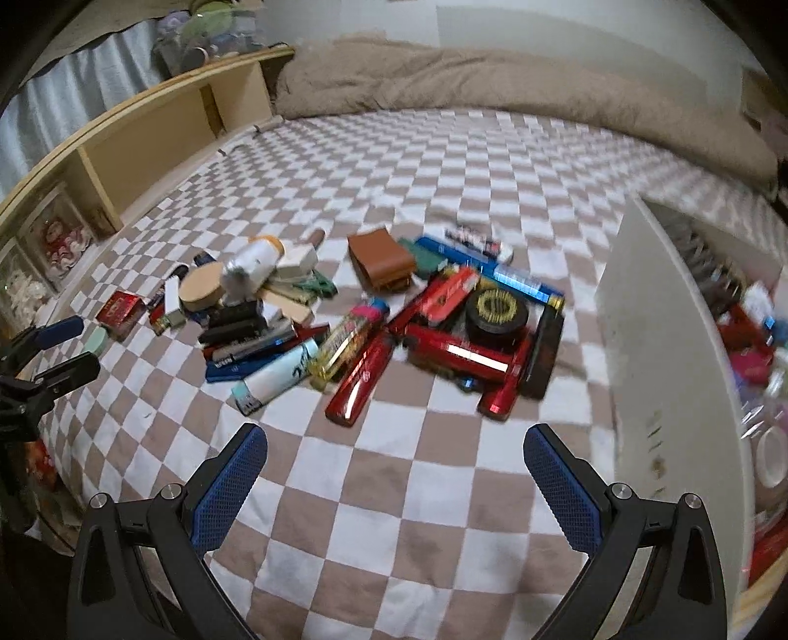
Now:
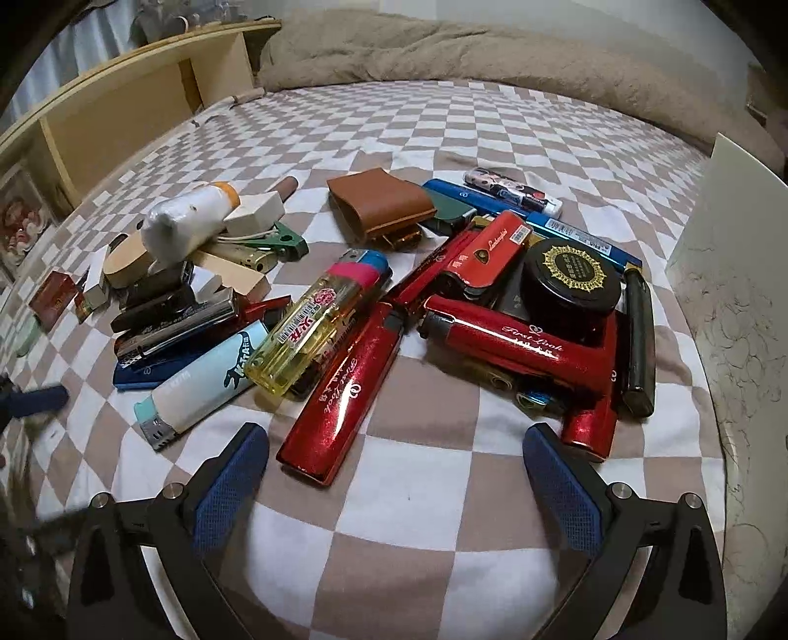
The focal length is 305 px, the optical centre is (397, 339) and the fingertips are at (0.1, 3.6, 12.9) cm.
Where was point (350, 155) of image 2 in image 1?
[363, 207]
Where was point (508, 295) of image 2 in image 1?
[458, 323]
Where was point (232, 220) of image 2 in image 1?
[283, 267]
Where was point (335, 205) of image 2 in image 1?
[353, 255]
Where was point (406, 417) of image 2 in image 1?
[393, 392]
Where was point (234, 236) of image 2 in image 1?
[284, 278]
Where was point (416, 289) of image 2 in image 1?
[403, 321]
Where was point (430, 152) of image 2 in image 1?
[424, 206]
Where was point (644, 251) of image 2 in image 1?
[573, 284]
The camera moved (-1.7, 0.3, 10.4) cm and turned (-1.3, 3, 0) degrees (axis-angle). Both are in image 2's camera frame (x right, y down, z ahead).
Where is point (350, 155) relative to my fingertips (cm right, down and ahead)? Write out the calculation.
In image 1: (363, 207)
Lens distortion: too large to triangulate
Estimated depth ≈ 26.3 cm
Right of the camera ≈ -4.7 cm
Down from the camera ≈ -18.4 cm
From the fingertips = (right, down, depth) − fingertips = (-4.7, -18.4, 26.3) − (0.1, 3.6, 12.9) = (-4.8, -22.0, 13.4) cm
Is that point where the fingertips would close? no
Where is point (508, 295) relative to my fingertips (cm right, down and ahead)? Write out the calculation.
In image 1: (458, 323)
Lens distortion: too large to triangulate
Estimated depth ≈ 13.5 cm
Right of the camera ≈ 5.2 cm
Down from the camera ≈ -2.1 cm
From the fingertips = (right, down, depth) − fingertips = (5.2, -2.1, 13.5) − (0.1, 3.6, 12.9) = (5.1, -5.7, 0.6) cm
Is that point where the fingertips would close? no
